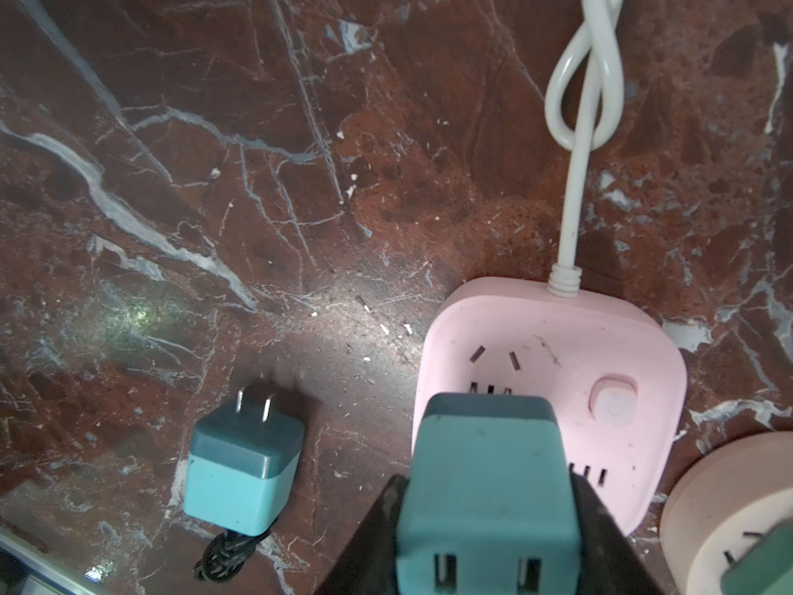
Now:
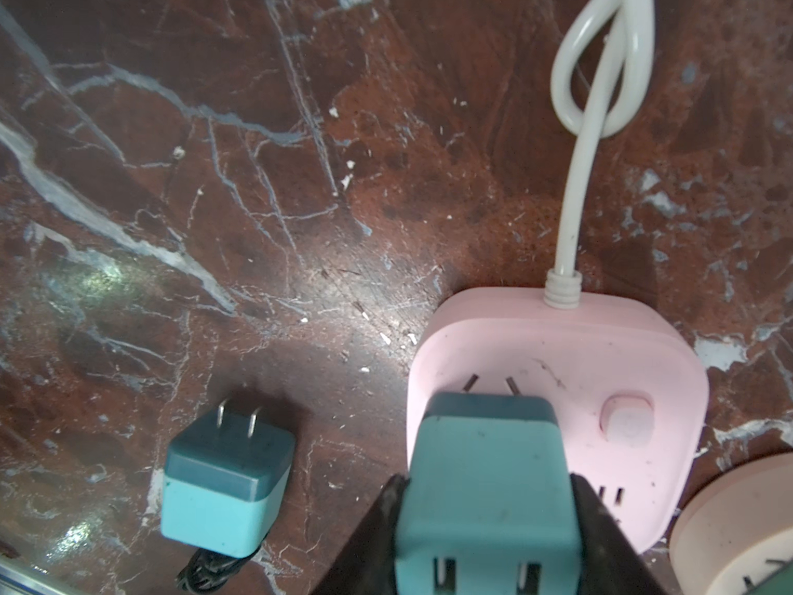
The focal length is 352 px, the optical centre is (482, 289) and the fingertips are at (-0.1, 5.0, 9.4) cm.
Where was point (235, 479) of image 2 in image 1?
[250, 456]
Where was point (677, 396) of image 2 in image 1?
[659, 380]
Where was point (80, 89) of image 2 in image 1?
[142, 125]
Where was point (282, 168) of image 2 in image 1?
[298, 182]
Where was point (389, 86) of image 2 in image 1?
[384, 111]
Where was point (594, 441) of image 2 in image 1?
[582, 420]
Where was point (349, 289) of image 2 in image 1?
[352, 284]
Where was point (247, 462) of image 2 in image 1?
[261, 442]
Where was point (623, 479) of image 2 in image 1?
[606, 460]
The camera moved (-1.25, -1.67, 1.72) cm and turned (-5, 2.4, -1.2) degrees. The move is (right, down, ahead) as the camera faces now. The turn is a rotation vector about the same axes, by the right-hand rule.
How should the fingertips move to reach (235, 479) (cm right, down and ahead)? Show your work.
In image 1: (250, 456)
Lens distortion: small
Corrected for the turn = (250, 456) rotated by (5, -2.4, 1.2) degrees = (234, 419)
Shift in y = 419 - 479 = -60 px
Pixels from centre = 419 - 289 = 130 px
Depth = (focal length × move down - pixels from centre × move ahead) / shift = (352 × (-1.67) - 130 × 1.72) / (-60) = (-587.84 - 223.6) / (-60) = -811.44 / (-60) = 13.5 cm
Right of the camera ≈ -9.5 cm
Down from the camera ≈ 6.8 cm
From the fingertips = (right, down, depth) - fingertips = (-9.5, 6.8, 13.5) - (-0.1, 5.0, 9.4) = (-9.4, 1.8, 4.1) cm
Is that point where the fingertips would close? no
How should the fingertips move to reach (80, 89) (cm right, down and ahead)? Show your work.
In image 1: (142, 125)
Lens distortion: small, but non-square pixels can throw off triangulation
Depth by eye ≈ 11.7 cm
Right of the camera ≈ -13.4 cm
Down from the camera ≈ -6.3 cm
From the fingertips = (right, down, depth) - fingertips = (-13.4, -6.3, 11.7) - (-0.1, 5.0, 9.4) = (-13.3, -11.3, 2.3) cm
Is that point where the fingertips would close? no
